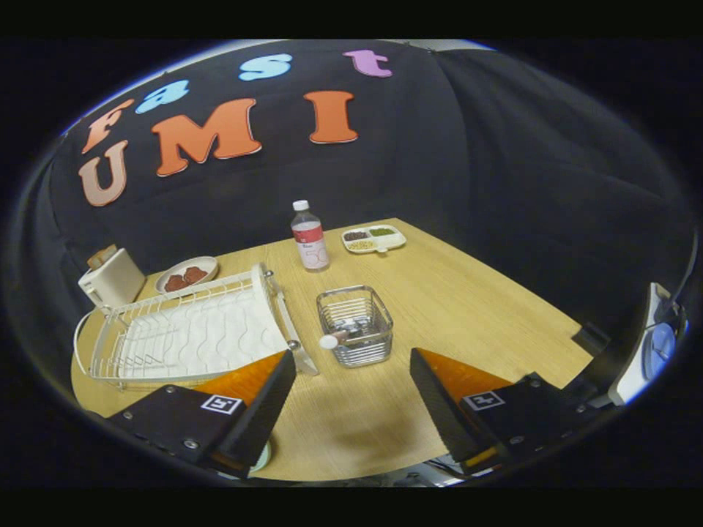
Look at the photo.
What depth would a depth sensor at the camera report for the divided tray near (374, 239)?
a) 94.7 centimeters
b) 63.6 centimeters
b
Relative to the camera, is pixel (194, 268) farther off than the bottle near (310, 236)?
a) Yes
b) No
a
Distance of the table near (455, 307) from the lens?
a) 22.7 centimeters
b) 107.2 centimeters
c) 38.1 centimeters
d) 63.9 centimeters
c
Figure out the depth difference between pixel (254, 239) and the closer empty dish rack near (191, 333)
a) 38.3 centimeters
b) 81.6 centimeters
a
